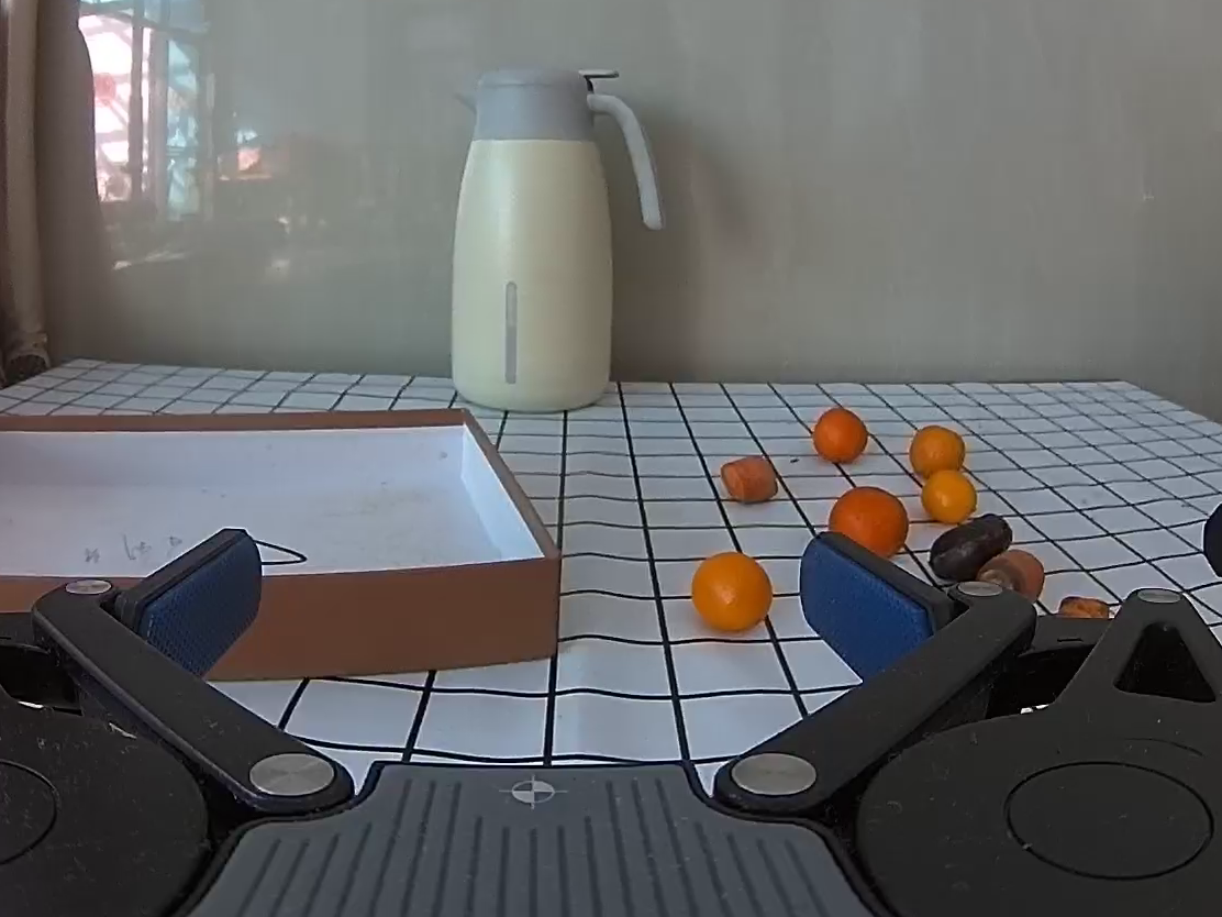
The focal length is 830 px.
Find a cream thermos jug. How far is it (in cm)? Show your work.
Pixel: (531, 331)
Opposite edges: (541, 410), (572, 71)
Apparent size = √((572 − 541)² + (410 − 71)²) = 340 px
Actual size ≈ 27.5 cm
Depth = focal length × actual size ÷ apparent size = 830 × 27.5 ÷ 340 = 67.1 cm
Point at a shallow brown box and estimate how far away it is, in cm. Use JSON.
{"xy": [409, 490], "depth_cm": 48.6}
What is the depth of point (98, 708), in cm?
7.5
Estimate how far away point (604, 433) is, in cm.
61.6
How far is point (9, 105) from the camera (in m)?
0.740
